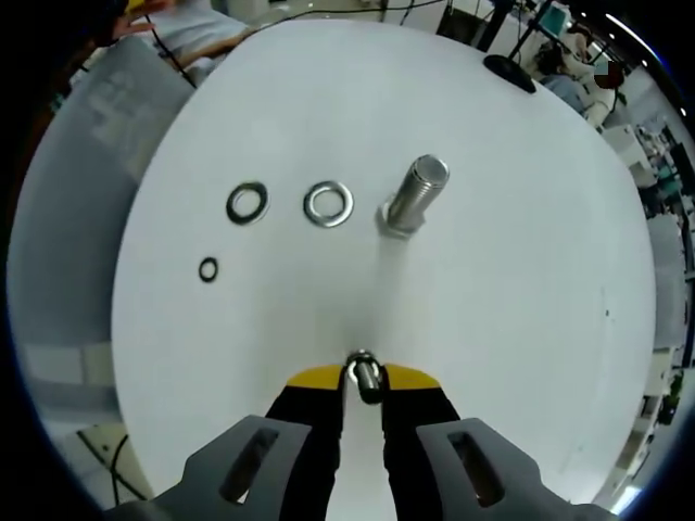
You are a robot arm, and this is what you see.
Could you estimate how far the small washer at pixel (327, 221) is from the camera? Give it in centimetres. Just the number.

15.4

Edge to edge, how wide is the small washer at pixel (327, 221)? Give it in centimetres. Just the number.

3.4

